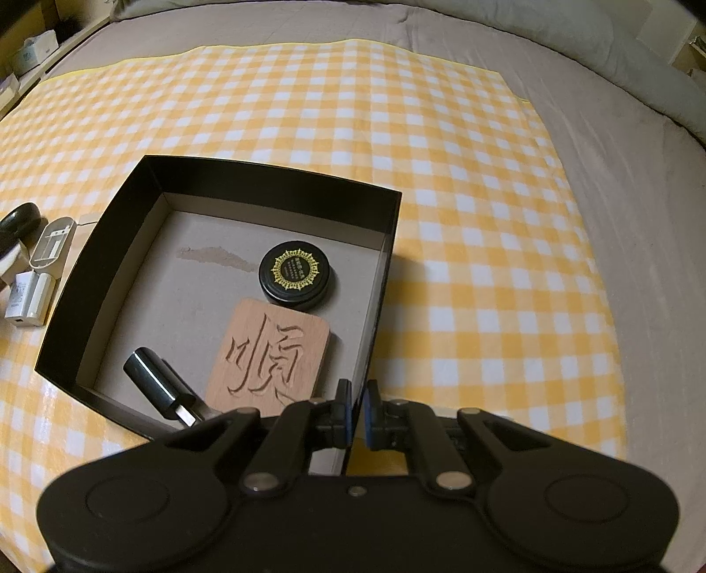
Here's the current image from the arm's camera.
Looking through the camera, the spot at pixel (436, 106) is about 34.3 centimetres away.
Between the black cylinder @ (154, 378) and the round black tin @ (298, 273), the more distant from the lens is the round black tin.
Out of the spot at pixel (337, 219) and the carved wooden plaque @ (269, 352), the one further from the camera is the spot at pixel (337, 219).
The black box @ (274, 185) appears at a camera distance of 20.8 centimetres.
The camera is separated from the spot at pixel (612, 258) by 28.9 centimetres.
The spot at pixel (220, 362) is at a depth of 18.5 centimetres.
